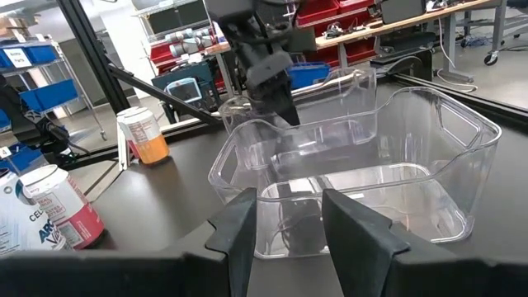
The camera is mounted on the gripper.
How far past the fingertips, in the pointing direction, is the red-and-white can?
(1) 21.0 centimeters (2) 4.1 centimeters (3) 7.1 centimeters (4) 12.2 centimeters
(1) 21.0 centimeters
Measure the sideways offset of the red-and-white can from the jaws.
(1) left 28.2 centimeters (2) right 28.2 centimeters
(1) left 28.2 centimeters
